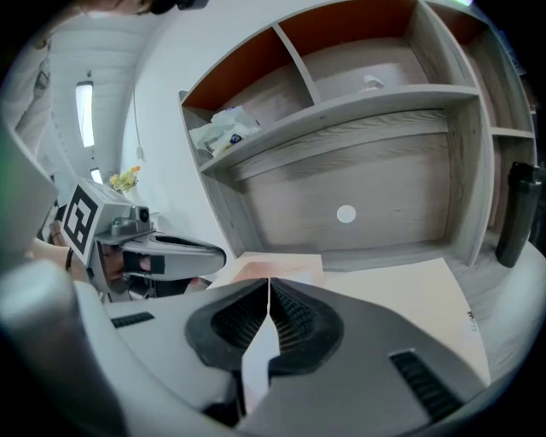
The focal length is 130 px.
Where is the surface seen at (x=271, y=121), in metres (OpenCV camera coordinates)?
(0.001, -0.255, 0.301)

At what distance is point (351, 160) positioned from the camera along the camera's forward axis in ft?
0.84

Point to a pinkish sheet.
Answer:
[277,266]

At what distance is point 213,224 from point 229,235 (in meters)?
0.28

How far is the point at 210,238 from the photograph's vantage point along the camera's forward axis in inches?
26.62

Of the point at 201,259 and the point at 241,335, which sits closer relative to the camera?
the point at 241,335

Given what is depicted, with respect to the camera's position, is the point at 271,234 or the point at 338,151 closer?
the point at 338,151

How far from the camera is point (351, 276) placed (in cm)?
25.0

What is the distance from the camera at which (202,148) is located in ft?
0.94

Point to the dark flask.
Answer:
(516, 213)

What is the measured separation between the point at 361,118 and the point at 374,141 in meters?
0.06

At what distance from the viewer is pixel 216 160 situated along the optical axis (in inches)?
10.47

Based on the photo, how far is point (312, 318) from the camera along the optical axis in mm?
53

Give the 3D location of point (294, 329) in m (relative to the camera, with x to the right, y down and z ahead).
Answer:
(0.015, 0.071, 0.065)

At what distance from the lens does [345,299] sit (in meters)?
0.06

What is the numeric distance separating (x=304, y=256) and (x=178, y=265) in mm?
260

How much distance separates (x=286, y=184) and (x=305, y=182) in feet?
0.18

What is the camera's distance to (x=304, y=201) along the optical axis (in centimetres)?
35.0

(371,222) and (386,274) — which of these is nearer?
(386,274)
